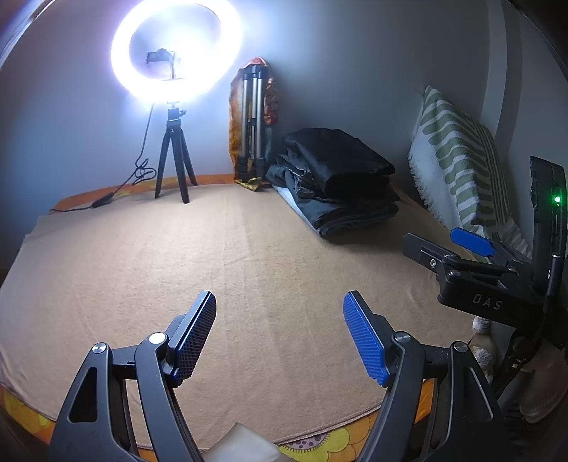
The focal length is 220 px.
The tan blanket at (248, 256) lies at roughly 0.34 metres from the camera.
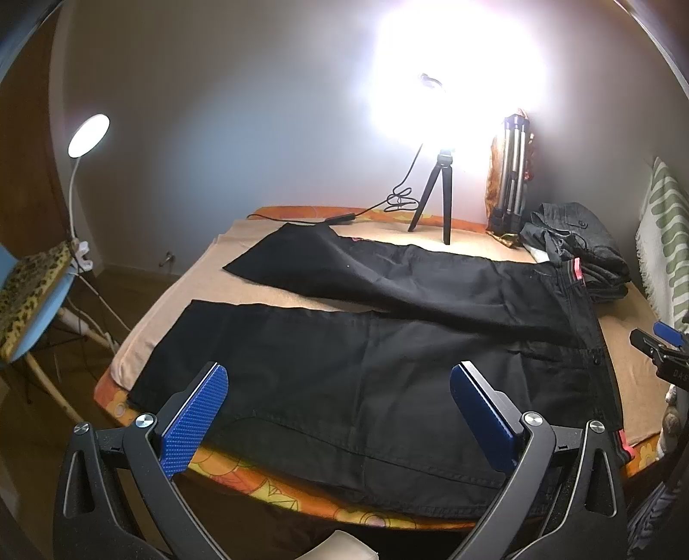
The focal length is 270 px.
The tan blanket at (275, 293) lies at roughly 0.40 metres from the camera.
